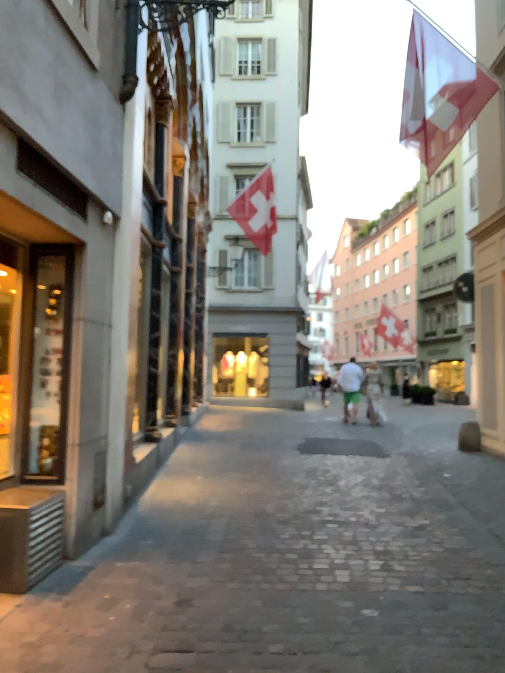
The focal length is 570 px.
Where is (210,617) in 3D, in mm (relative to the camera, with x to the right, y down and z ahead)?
(-216, 1522, 2994)

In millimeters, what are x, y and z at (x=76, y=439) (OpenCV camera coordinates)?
(-1252, 786, 4062)

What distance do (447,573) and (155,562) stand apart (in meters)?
1.91

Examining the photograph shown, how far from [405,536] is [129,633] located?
238 centimetres

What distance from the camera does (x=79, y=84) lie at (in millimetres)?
3773

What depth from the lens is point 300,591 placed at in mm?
3330

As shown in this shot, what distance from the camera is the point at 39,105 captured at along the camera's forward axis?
318cm

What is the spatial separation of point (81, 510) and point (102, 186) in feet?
7.86

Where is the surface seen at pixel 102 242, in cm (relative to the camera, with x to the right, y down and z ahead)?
(-113, -66, 432)

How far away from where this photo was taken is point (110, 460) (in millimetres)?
4500

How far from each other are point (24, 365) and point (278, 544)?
2.26m

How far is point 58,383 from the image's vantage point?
13.4 feet

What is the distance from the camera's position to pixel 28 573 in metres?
3.34

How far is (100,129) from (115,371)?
72.8 inches

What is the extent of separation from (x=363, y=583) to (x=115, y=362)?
239 centimetres

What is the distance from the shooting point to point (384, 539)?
14.2 feet

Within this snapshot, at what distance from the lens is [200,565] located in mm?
3766

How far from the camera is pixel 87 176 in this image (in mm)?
3969
